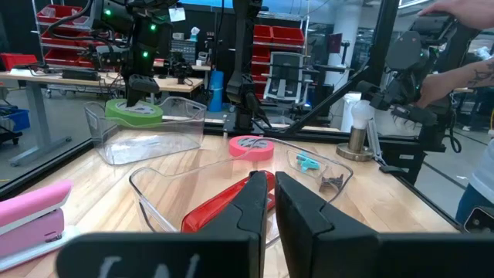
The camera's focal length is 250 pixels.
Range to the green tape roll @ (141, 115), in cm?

Looks like 54.1 cm.

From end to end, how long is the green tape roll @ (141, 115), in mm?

It measures roughly 117 mm.

